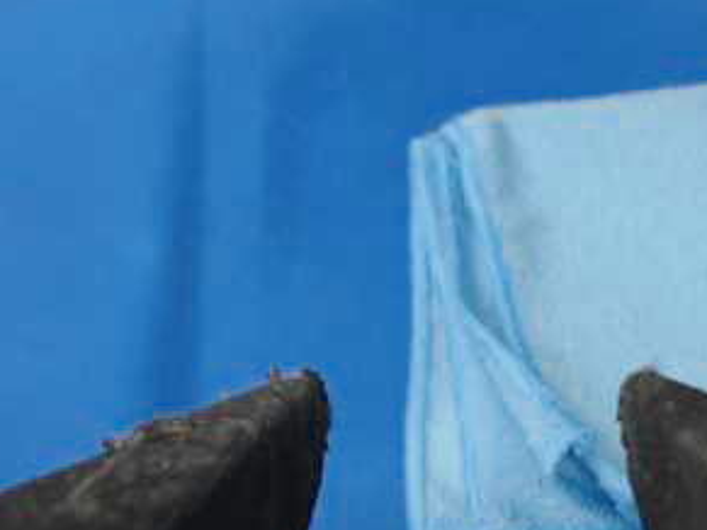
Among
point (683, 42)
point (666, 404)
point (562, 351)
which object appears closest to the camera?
point (666, 404)

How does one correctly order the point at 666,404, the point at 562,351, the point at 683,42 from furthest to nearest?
the point at 683,42 > the point at 562,351 > the point at 666,404

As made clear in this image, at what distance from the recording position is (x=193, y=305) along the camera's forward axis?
1.446 ft

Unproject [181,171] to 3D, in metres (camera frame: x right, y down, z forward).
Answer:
(-0.051, -0.028, 0.480)

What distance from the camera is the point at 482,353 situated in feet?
1.265

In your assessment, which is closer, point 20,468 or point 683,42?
point 20,468

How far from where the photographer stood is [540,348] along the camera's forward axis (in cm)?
39.6

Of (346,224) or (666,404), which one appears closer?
(666,404)

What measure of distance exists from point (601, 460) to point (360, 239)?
124 mm

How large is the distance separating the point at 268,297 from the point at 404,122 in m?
0.077

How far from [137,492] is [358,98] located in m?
0.384

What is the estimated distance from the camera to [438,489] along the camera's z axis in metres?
0.377

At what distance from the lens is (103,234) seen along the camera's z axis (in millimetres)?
466

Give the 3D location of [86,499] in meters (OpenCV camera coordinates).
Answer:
(-0.019, 0.016, 0.112)

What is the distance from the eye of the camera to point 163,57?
0.519m

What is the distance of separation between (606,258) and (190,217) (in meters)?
0.126

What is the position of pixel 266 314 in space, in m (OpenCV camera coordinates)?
(-0.024, 0.014, 0.434)

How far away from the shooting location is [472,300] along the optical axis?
0.406 meters

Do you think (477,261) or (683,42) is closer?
(477,261)

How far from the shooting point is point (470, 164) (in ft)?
1.425

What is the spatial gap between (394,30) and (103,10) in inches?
4.00

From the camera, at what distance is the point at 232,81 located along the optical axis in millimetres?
506

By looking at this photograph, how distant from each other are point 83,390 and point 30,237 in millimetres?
64
